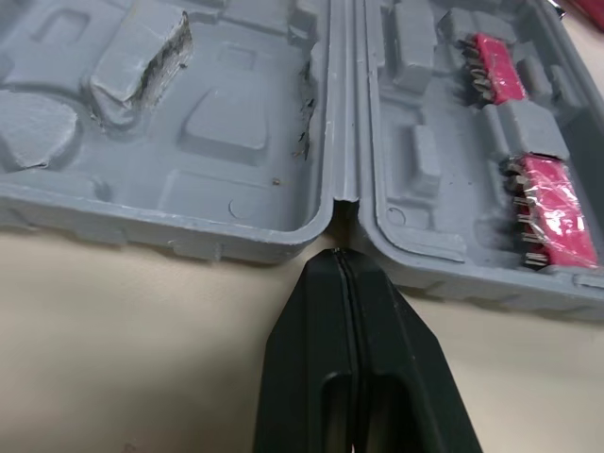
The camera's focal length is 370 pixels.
From the lens, the spot at pixel x=154, y=188 is about 11 centimetres away.
Taking depth into account, the spot at pixel x=154, y=188 and the spot at pixel x=9, y=77 are 6 centimetres apart.
Compared with the spot at pixel x=131, y=422, the spot at pixel x=9, y=77 is farther from the lens by 3 centimetres.
Looking through the camera, the spot at pixel x=151, y=430 is about 8 centimetres away.
For the spot at pixel x=470, y=184 versus the spot at pixel x=278, y=276, the deeper object is the spot at pixel x=470, y=184.
The spot at pixel x=51, y=345 is at a depth of 8 centimetres.
From the spot at pixel x=470, y=184 to the spot at pixel x=131, y=422 it is 13 centimetres.
